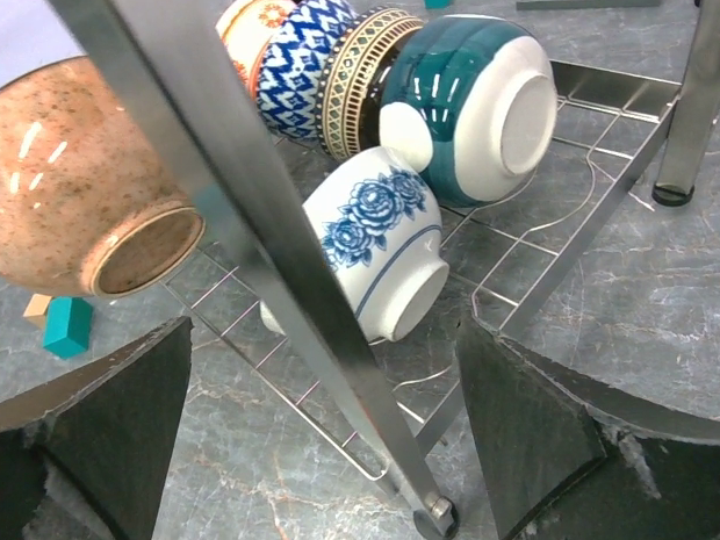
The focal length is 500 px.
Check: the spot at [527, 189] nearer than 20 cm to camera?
no
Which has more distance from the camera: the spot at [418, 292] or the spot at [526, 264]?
spot at [526, 264]
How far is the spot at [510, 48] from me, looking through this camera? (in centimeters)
26.7
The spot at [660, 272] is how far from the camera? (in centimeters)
31.6
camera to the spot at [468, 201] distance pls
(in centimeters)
30.3
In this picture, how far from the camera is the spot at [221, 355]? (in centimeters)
37.0
